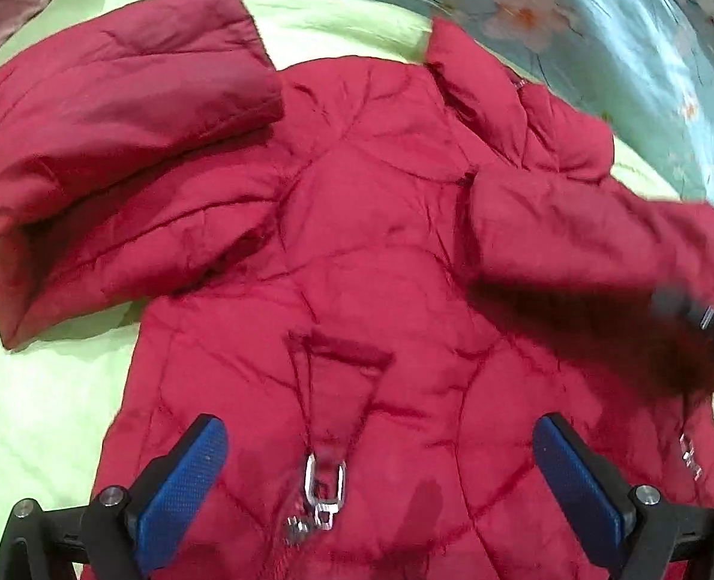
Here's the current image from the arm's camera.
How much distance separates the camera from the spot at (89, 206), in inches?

That's 5 in.

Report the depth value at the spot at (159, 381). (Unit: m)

Somewhere near 0.13 m.

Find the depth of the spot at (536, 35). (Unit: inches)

The spot at (536, 35) sits about 13 in away.

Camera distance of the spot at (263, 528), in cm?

Depth: 12 cm.

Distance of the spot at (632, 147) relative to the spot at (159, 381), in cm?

I'd say 64 cm.

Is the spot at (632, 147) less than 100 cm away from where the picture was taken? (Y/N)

Y

